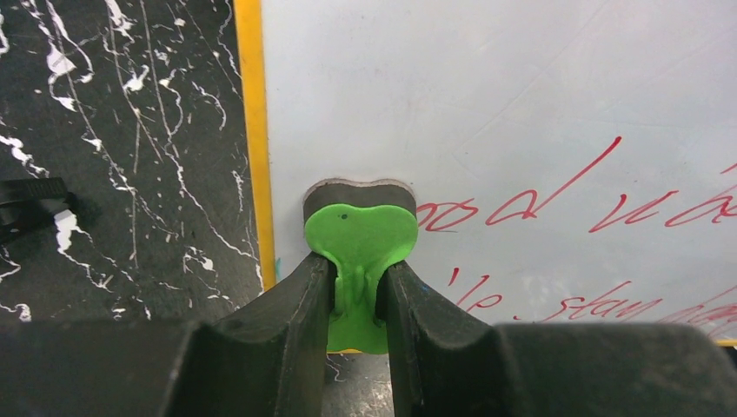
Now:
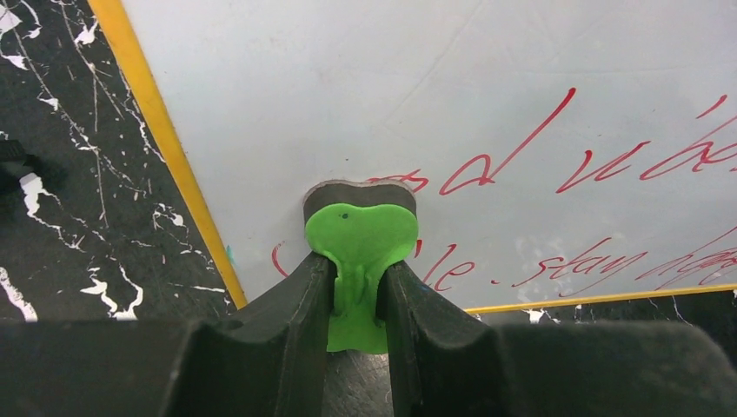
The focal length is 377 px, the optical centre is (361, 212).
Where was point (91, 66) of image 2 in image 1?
[137, 111]
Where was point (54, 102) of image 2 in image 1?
[97, 142]
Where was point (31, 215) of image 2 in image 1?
[62, 251]
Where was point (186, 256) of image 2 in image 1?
[213, 301]
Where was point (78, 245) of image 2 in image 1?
[105, 285]
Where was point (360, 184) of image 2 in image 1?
moved
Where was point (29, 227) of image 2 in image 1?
[59, 263]
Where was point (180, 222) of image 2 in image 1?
[209, 266]
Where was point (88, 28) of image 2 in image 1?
[137, 76]
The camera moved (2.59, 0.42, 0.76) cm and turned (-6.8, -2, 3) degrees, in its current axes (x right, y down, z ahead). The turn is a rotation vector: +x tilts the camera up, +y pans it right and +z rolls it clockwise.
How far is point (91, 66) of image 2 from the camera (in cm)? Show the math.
Match in image 1: (137, 111)
Lens distortion: small
Without the rotation = (137, 111) rotated by (6.8, 2, -3) degrees = (140, 76)
Parallax in x = 140 - 91 = 49 px
Pixels from centre = 140 - 361 = -221 px
Depth = (focal length * move right - pixels from centre * move ahead) / parallax = (377 * 2.59 - (-221) * 0.76) / 49 = (976.43 - (-167.96)) / 49 = 1144.39 / 49 = 23.4 cm
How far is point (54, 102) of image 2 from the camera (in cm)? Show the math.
Match in image 1: (97, 142)
Lens distortion: small
Without the rotation = (97, 142) rotated by (6.8, 2, -3) degrees = (105, 111)
Parallax in x = 105 - 54 = 51 px
Pixels from centre = 105 - 361 = -256 px
Depth = (focal length * move right - pixels from centre * move ahead) / parallax = (377 * 2.59 - (-256) * 0.76) / 51 = (976.43 - (-194.56)) / 51 = 1170.99 / 51 = 23.0 cm
